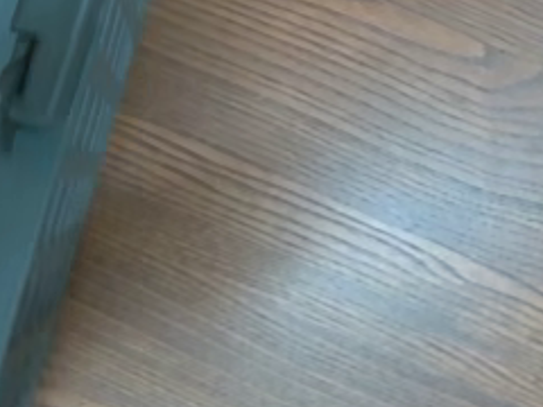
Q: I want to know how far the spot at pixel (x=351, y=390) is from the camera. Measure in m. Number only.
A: 0.436
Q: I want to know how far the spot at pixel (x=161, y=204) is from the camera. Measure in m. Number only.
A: 0.431
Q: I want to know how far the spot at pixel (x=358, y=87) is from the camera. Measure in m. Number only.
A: 0.435
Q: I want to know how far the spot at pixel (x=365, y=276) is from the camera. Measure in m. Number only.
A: 0.436
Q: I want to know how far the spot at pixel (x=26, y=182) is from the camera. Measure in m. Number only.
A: 0.161
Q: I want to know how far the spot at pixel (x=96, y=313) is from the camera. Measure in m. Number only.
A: 0.431
